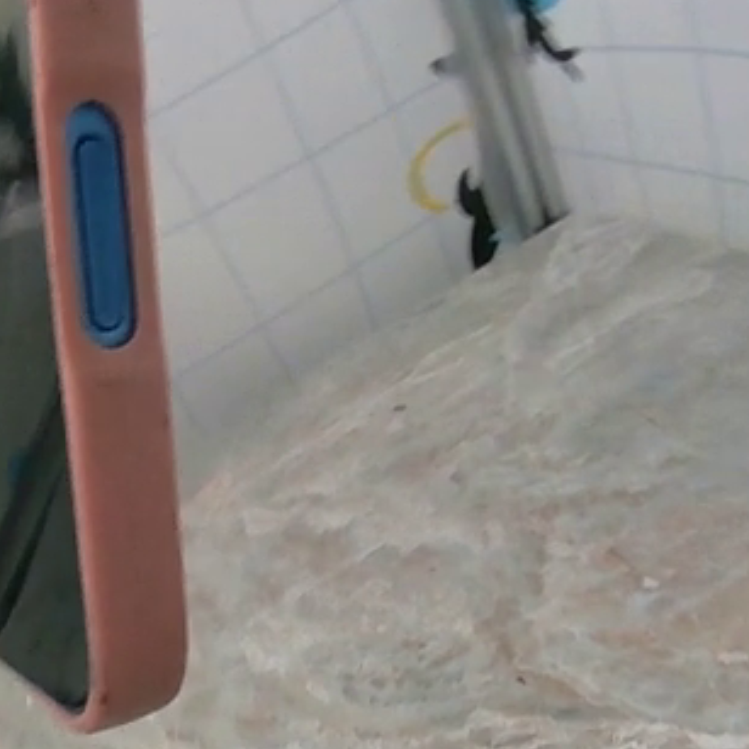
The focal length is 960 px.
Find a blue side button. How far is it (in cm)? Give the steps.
Pixel: (103, 224)
Opposite edges: (89, 102), (113, 347)
Size in the image = sqrt((113 - 89)^2 + (347 - 102)^2) = 246 px
Real size: about 2.2 cm
Distance = focal length * real size / size in the image = 960 * 2.2 / 246 = 8.6 cm
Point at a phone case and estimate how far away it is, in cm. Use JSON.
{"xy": [132, 487], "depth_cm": 9.3}
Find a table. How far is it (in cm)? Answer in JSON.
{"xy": [631, 560], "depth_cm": 41.9}
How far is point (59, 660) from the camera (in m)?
0.103
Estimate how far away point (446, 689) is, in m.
0.410
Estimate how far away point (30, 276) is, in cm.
9.1
